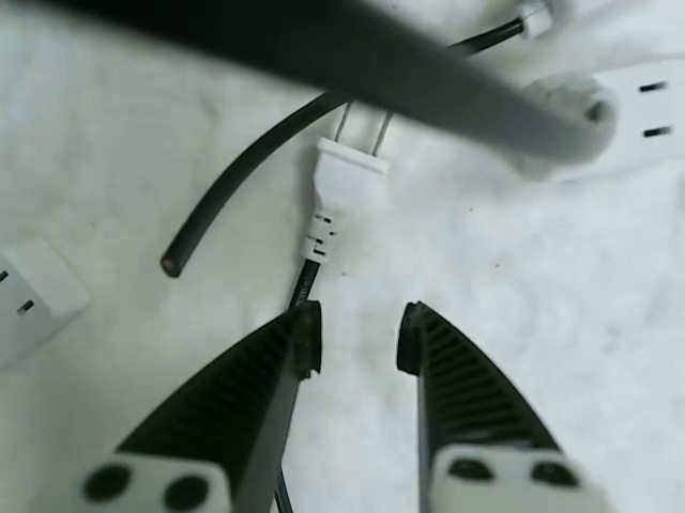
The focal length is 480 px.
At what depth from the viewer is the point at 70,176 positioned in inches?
6.44

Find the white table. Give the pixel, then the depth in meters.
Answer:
(557, 322), 0.160 meters

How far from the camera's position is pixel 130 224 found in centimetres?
16.5

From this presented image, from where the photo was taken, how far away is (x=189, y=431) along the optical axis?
0.088 metres

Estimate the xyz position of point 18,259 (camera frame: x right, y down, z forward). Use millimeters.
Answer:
(-116, 1, 169)

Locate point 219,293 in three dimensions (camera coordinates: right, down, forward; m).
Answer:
(-0.045, 0.013, 0.166)

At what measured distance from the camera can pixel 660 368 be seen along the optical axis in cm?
16.0

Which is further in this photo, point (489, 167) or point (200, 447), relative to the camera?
point (489, 167)

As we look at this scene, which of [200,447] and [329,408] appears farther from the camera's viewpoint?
[329,408]

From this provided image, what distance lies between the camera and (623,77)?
14.4cm

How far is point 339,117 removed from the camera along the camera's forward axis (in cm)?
15.5

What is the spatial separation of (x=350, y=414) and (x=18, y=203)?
136 millimetres

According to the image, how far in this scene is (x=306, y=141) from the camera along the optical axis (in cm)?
15.7

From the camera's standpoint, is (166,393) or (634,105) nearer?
(634,105)

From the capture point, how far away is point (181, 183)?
0.162 meters

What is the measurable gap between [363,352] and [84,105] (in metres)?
0.124

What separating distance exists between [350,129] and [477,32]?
4.8cm

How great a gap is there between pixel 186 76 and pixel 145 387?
10.8cm
